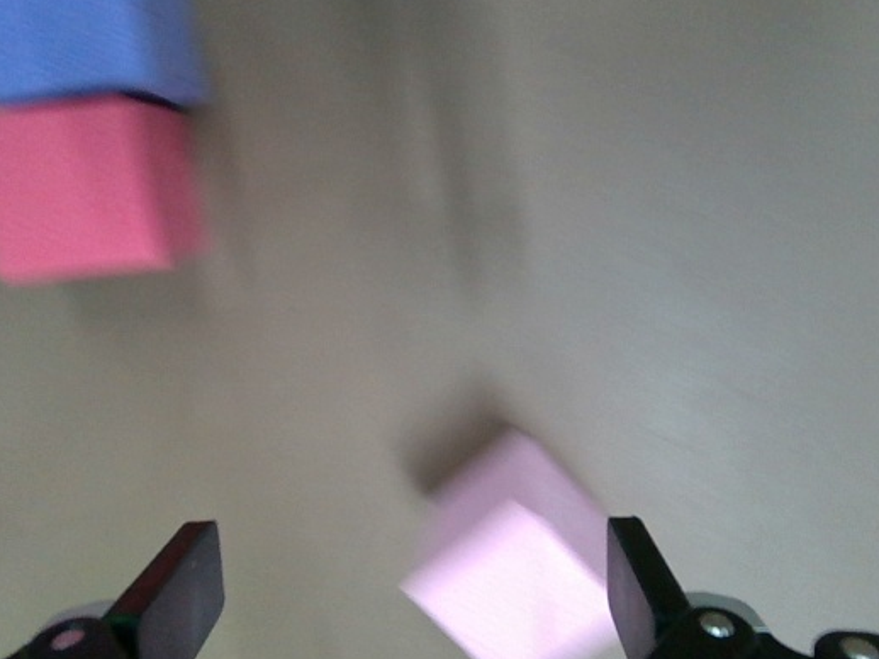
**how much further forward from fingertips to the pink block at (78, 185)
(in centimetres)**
7.5

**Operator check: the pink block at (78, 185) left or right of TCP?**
left

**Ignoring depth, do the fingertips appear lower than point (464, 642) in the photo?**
no

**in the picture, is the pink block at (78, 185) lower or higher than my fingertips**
higher

